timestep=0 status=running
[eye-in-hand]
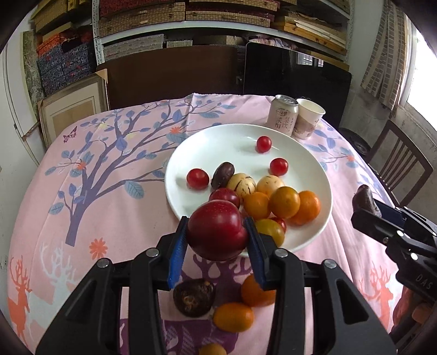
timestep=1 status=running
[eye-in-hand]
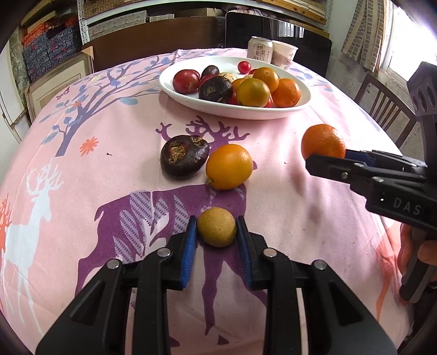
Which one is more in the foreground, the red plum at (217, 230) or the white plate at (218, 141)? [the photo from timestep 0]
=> The red plum, I think.
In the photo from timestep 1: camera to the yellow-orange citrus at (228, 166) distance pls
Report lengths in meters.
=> Roughly 0.125 metres from the viewpoint.
